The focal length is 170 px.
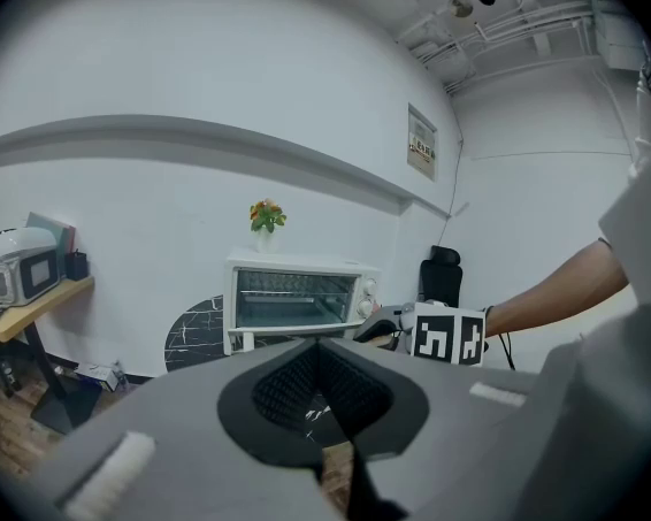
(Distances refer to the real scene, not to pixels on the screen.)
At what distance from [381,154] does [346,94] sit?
41.9 centimetres

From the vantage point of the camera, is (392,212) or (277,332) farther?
(392,212)

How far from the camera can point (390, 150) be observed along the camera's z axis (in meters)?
0.99

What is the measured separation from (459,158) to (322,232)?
1822mm

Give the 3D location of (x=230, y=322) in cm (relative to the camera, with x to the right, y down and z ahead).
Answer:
(-21.5, 14.4, 35.5)

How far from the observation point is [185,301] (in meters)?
0.72

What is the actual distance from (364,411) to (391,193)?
141.7 centimetres

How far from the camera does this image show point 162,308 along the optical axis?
667 mm

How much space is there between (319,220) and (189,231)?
69.7cm

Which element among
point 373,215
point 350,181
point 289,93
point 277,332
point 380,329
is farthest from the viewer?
point 373,215

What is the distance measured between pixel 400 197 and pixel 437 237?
0.62 meters

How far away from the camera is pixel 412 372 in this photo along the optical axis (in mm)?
67

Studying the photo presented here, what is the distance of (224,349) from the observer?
1.186 ft

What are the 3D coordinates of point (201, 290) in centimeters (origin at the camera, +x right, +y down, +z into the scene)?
(-62.1, 15.6, 75.7)

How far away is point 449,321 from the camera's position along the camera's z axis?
0.15 metres

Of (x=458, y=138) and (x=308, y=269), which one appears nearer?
(x=308, y=269)

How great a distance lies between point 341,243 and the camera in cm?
111.7

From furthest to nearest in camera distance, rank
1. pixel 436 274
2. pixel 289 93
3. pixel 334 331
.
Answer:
pixel 436 274 > pixel 289 93 > pixel 334 331

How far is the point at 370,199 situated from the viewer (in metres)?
1.17

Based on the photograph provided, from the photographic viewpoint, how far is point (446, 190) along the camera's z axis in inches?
56.42

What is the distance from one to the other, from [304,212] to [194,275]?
0.67 meters

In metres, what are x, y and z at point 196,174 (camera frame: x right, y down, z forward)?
(-0.610, -0.407, 0.647)
